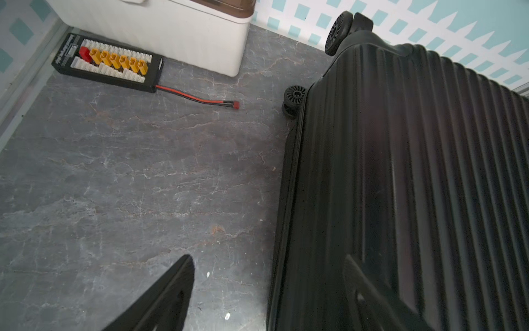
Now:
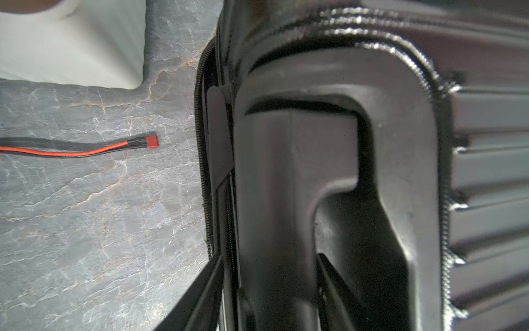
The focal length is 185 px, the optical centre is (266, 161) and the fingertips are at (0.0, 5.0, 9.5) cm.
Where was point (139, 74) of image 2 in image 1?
[238, 69]
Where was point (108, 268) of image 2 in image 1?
[196, 169]
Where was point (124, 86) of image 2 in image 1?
[229, 73]
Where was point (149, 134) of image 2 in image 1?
[235, 101]
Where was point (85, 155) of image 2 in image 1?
[201, 101]
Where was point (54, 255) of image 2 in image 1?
[169, 152]
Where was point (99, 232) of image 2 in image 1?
[196, 146]
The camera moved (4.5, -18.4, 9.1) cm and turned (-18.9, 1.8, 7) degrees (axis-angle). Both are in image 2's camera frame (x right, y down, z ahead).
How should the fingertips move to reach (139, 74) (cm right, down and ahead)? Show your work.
Match in image 1: (238, 69)
Lens distortion: small, but non-square pixels can throw off triangulation
Depth ≈ 19.9 cm
Right of the camera ≈ -13.6 cm
Down from the camera ≈ -8.7 cm
Offset = (right, down, depth) - fingertips = (-13.6, -8.7, 19.9) - (0.0, 5.0, 9.5) = (-13.6, -13.7, 10.4) cm
Between the fingers? no
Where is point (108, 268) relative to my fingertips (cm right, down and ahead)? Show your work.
Match in image 1: (196, 169)
Lens distortion: small
Without the rotation = (196, 169) rotated by (18.9, -1.8, -7) degrees = (184, 116)
Parallax in y = 116 - 268 = -152 px
Pixels from centre = 116 - 161 = -45 px
Depth = (focal length * move down - pixels from centre * move ahead) / parallax = (185 * (-18.4) - (-45) * 9.1) / (-152) = (-3404 - (-409.5)) / (-152) = -2994.5 / (-152) = 19.7 cm
Right of the camera ≈ -16.8 cm
Down from the camera ≈ 10.7 cm
Offset = (right, down, depth) - fingertips = (-16.8, 10.7, 19.7) - (0.0, 5.0, 9.5) = (-16.8, 5.7, 10.2) cm
Between the fingers? no
